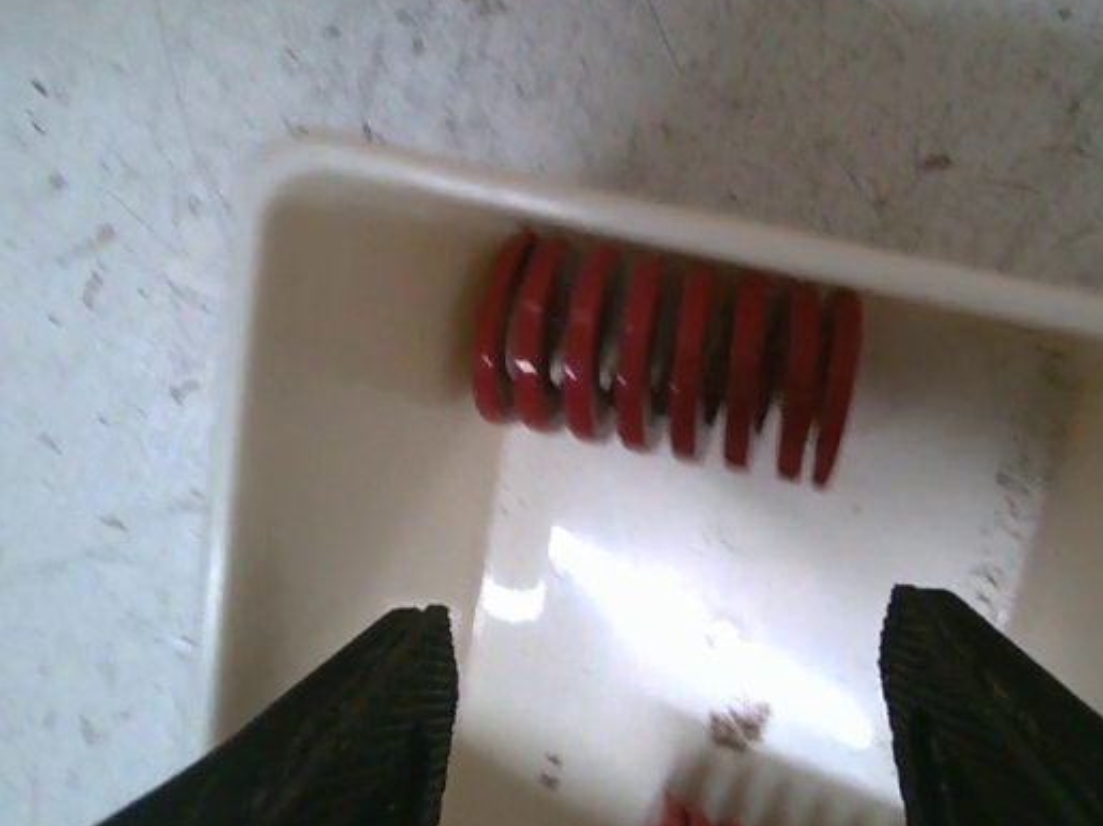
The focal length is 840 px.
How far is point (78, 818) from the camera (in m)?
0.171
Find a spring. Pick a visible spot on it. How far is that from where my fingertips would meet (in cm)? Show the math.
Where the fingertips would meet: at (652, 638), depth ≈ 9.6 cm
Spring: at (600, 343), depth ≈ 11.5 cm
Ahead = object depth - fingertip depth = 11.5 - 9.6 = 1.9 cm
Right of the fingertips ≈ -0.7 cm
Down from the fingertips ≈ -3.4 cm
Distance = sqrt(ahead^2 + right^2 + down^2) = sqrt(1.9^2 + (-0.7)^2 + (-3.4)^2) = 4.0 cm
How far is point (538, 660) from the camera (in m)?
0.152
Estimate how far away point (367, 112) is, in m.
0.139
